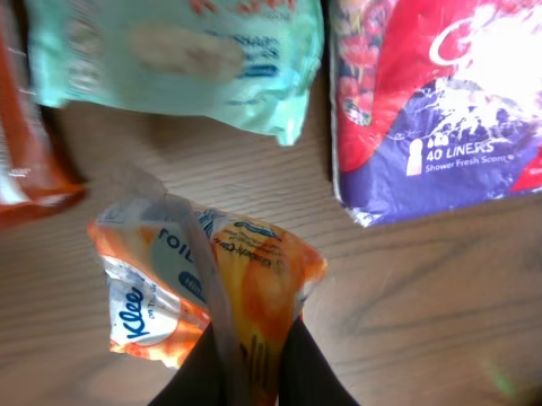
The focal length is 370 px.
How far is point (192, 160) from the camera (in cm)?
19.6
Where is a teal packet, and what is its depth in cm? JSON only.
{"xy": [216, 58], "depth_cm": 14.0}
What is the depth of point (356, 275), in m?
0.24
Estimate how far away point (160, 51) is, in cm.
13.6
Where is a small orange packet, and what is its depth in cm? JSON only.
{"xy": [22, 186], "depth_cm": 16.6}
